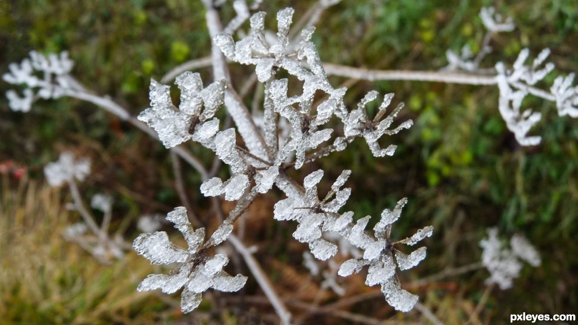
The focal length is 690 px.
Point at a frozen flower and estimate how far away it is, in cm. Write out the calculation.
Pixel: (187, 261)
Edge pixels: (141, 234), (238, 290)
Apparent span = √((238 − 141)² + (290 − 234)²) = 112 px
True span ≈ 2.4 cm
Distance from the camera = focal length × true span / apparent span = 690 × 2.4 / 112 = 14.8 cm
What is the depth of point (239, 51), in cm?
15.0
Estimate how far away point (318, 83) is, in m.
0.148
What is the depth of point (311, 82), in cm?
14.9
